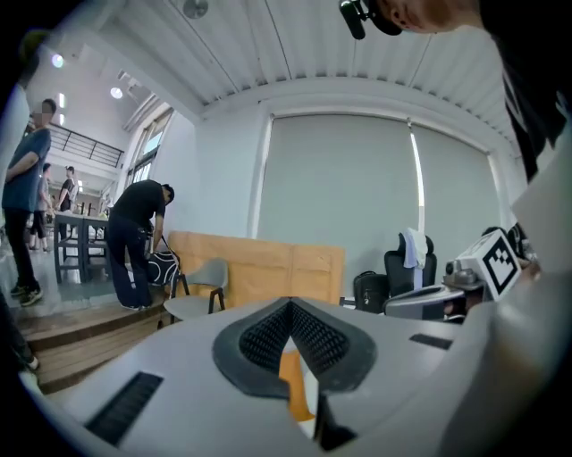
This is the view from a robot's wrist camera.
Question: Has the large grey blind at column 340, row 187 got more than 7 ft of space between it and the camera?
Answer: No

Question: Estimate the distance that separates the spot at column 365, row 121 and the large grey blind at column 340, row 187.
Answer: It comes to 3.1 ft.

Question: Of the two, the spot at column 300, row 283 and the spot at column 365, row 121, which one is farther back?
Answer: The spot at column 365, row 121 is more distant.

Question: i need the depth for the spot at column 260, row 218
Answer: Maybe 4.6 ft.

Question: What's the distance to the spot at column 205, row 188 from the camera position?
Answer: Depth: 4.6 ft.

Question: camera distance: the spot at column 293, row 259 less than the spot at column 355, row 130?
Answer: Yes

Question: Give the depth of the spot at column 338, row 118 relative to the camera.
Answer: About 4.2 ft from the camera.

